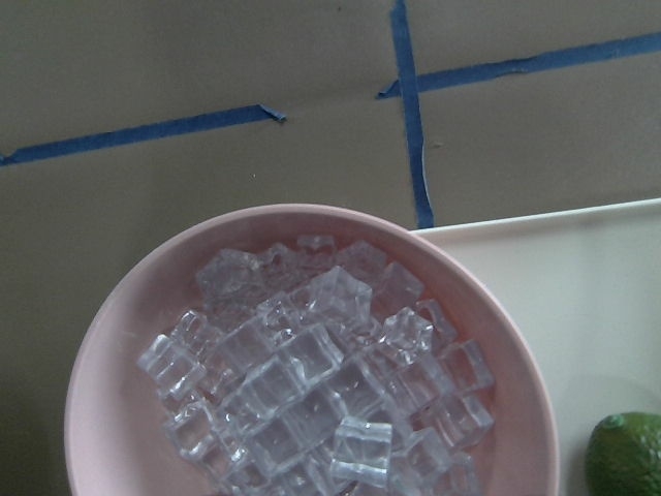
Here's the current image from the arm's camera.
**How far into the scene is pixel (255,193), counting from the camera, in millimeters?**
295

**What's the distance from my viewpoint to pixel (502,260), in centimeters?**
27.6

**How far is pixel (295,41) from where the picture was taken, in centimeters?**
28.9

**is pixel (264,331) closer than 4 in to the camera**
no

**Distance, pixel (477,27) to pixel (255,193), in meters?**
0.163

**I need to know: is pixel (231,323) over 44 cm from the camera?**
no

